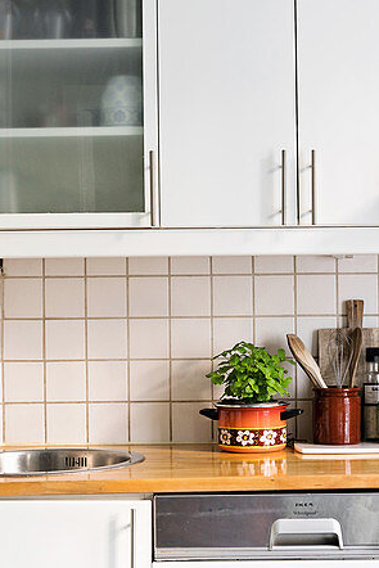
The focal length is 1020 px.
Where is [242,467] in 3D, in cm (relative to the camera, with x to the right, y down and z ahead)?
(11, 40, 220)

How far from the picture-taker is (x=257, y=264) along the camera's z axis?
2.60m

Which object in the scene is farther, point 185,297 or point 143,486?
point 185,297

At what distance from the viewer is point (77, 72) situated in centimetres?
231

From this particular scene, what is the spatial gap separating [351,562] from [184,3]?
1.25 metres

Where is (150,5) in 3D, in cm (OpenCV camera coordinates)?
(-8, -61, 226)

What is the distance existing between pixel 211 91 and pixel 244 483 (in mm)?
856

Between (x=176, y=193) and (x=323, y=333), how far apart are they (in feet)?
1.94

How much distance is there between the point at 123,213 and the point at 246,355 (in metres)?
0.46

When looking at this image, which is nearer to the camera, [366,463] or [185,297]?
[366,463]

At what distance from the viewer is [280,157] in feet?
7.37

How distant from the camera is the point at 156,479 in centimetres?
205

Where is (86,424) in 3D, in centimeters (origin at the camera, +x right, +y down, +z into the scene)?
(-26, 36, 262)

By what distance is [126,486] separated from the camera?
6.72 ft

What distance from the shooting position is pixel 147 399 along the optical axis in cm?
262

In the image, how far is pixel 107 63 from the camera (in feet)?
7.54

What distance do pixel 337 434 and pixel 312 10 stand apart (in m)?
0.98

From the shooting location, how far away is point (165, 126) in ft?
7.42

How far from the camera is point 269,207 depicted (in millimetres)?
2247

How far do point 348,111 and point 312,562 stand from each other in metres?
0.97
